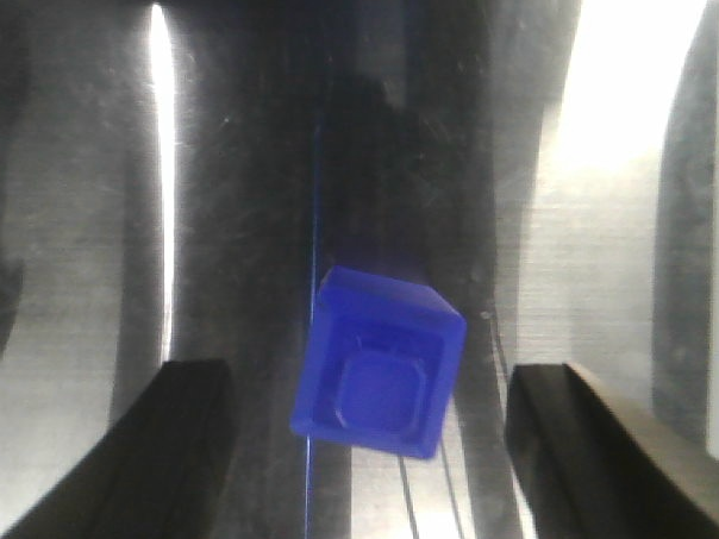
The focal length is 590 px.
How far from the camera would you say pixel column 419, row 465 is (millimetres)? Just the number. 242
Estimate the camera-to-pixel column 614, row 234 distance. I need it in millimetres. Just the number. 236
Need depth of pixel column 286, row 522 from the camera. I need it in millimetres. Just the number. 241
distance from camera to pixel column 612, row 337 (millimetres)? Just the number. 239
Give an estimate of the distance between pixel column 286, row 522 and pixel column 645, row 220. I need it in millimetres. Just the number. 190
